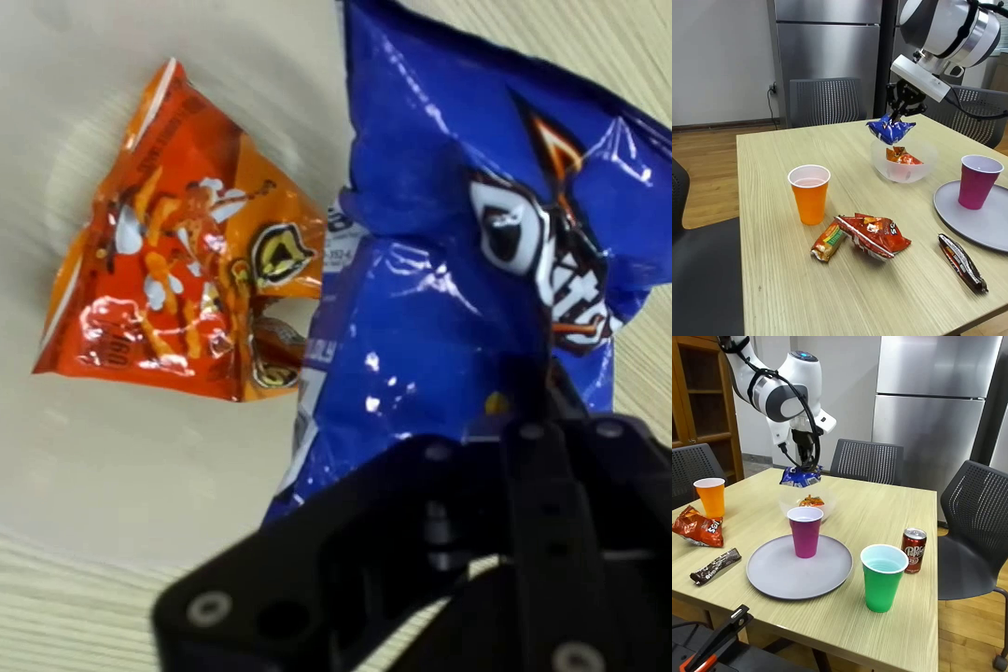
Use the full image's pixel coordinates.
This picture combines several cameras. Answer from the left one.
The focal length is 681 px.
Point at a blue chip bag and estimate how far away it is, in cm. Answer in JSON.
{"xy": [439, 307], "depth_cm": 15.5}
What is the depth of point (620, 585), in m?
0.09
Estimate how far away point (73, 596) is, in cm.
32.0
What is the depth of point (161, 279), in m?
0.24
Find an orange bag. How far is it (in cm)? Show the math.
Location: (179, 272)
Edge pixels: (158, 387), (232, 121)
Span in the image = sqrt((232 - 158)**2 + (387 - 121)**2) = 276 px
True span ~ 10.1 cm
Distance from the camera = focal length * true span / span in the image = 681 * 10.1 / 276 = 24.9 cm
